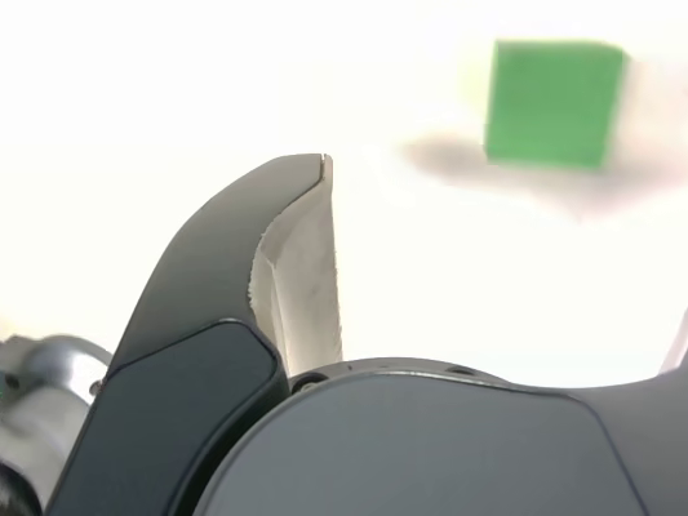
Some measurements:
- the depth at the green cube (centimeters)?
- 21.0 cm
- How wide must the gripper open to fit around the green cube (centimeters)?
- 5.2 cm
